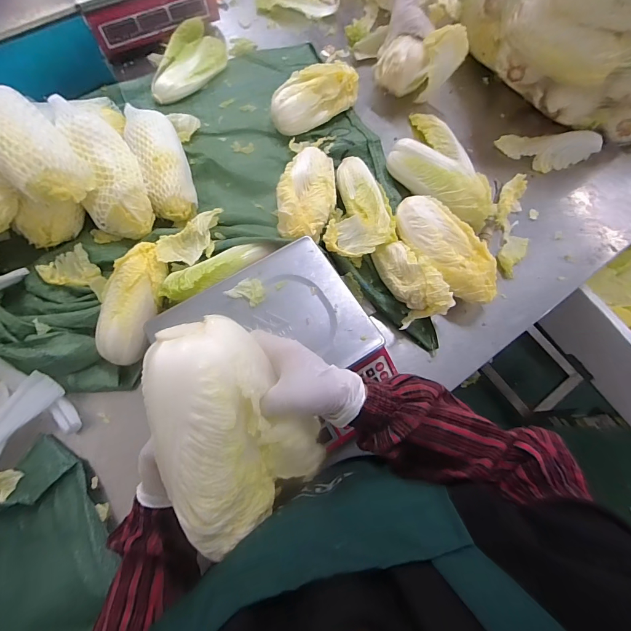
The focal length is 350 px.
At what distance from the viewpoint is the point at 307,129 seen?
0.75 metres

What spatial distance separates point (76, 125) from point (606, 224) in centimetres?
104.4

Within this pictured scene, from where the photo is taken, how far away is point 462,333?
25.42 inches

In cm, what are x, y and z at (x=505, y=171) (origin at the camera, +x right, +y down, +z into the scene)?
(43.0, -32.7, 78.6)

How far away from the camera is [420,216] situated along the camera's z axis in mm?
617

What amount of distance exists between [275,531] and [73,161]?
613 mm

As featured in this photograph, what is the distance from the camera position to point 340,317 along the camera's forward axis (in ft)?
1.74

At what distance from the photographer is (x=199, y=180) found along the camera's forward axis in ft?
2.30

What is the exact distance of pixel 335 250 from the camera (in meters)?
0.60

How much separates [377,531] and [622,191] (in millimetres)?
922

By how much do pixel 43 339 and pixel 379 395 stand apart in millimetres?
526

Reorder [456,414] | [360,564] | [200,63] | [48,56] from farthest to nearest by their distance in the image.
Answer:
[200,63], [48,56], [456,414], [360,564]

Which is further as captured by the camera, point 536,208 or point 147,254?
point 536,208

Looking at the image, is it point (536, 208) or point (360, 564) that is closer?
point (360, 564)

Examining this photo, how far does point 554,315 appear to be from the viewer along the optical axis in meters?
0.86

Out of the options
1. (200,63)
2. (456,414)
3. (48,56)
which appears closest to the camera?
(456,414)

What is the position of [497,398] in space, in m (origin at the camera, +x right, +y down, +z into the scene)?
(0.708, 0.322, 1.351)

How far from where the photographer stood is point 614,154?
0.81 metres

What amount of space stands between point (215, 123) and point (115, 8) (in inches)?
12.52

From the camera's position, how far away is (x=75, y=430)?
55.0 centimetres

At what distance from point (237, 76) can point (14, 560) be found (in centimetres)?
98.6

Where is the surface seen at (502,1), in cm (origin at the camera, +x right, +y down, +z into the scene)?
(37.1, -62.3, 68.8)

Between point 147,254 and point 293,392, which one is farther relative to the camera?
point 147,254
